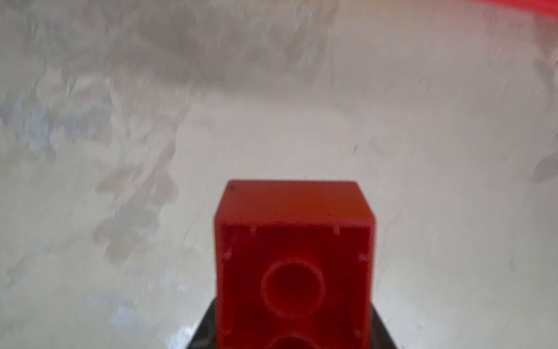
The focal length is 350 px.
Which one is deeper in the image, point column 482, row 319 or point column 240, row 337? Point column 482, row 319
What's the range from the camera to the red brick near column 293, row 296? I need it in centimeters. 7 cm
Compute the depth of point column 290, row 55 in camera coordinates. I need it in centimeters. 21 cm
